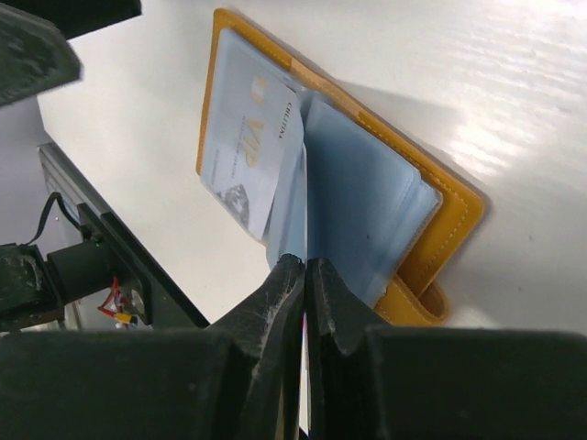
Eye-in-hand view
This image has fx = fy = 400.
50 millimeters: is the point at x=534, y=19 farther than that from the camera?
Yes

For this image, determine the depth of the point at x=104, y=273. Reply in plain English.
I'd say 473 millimeters.

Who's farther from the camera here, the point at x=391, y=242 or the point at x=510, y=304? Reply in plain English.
The more distant is the point at x=391, y=242.

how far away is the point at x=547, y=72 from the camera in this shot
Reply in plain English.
It's about 105 millimeters away.

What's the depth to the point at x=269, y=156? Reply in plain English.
It's about 196 millimeters away.

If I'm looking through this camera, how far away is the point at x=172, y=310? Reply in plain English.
Maybe 401 millimeters.

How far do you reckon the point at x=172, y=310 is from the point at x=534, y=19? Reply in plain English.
That's roughly 379 millimeters.

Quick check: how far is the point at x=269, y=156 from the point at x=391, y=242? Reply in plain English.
It's about 77 millimeters.

